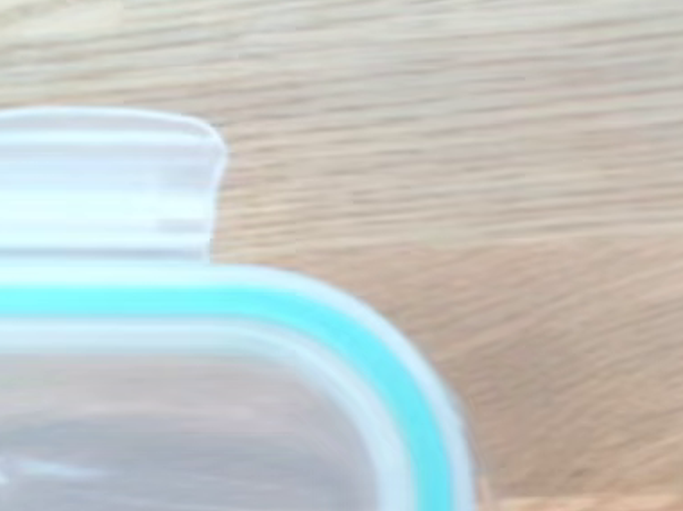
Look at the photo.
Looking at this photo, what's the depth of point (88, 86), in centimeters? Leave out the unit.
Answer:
23.3
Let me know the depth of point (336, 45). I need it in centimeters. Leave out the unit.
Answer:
22.9
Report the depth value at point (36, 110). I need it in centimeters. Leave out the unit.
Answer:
23.3
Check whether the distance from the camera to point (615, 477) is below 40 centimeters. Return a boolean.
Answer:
true
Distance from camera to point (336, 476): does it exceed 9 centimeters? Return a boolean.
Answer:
true
